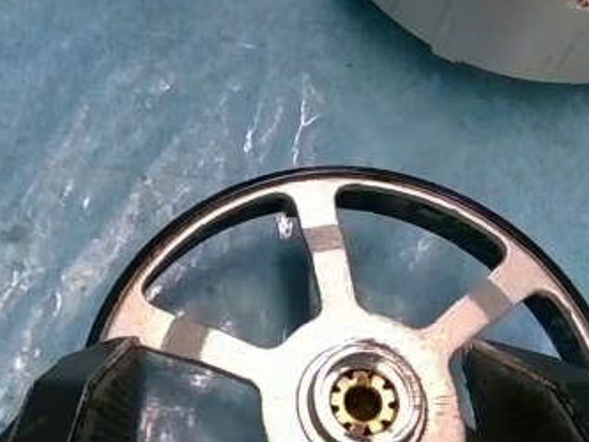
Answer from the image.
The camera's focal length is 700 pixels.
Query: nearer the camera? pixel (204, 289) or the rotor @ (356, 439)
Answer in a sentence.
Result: The rotor @ (356, 439) is nearer.
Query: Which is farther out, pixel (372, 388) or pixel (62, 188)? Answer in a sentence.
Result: Pixel (62, 188) is the more distant one.
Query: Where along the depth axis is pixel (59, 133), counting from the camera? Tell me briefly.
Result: Looks like 0.140 meters.
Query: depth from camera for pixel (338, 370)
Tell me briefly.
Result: Depth: 0.104 meters.
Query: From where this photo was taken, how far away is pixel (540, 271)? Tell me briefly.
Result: Roughly 0.113 meters.
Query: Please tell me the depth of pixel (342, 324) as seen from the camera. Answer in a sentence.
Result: That's 0.107 meters.
